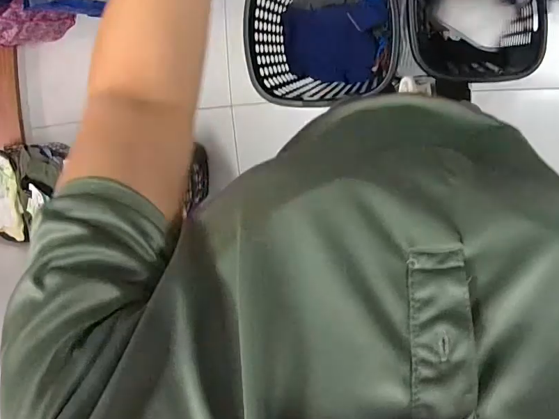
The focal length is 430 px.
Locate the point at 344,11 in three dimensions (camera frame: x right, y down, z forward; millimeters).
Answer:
(164, -549, 1093)

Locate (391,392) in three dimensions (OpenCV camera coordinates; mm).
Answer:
(41, 76, 161)

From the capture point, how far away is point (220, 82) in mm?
1480

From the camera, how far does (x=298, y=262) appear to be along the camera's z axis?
19.4 centimetres

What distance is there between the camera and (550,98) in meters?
1.157

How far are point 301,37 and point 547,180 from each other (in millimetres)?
1074

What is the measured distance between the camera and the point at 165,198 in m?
0.264

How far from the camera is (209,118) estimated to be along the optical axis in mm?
1521

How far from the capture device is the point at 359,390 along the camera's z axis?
0.536 feet

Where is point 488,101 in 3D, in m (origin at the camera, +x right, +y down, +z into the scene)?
(0.707, -0.365, 1.308)

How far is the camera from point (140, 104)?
10.32 inches

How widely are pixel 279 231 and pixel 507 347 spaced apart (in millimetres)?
115

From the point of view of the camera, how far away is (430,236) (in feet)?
0.660

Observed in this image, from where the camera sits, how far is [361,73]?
119.0 centimetres
